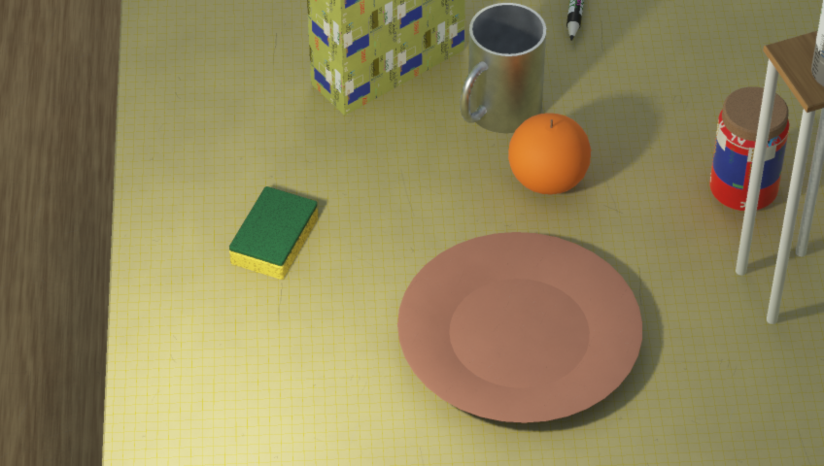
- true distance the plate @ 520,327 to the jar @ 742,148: 1 foot.
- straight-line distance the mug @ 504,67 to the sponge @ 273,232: 1 foot.
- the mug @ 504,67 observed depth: 8 feet.
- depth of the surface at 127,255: 8 feet.
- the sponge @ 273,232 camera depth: 8 feet.
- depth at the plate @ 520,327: 8 feet.
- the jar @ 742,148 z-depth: 8 feet.
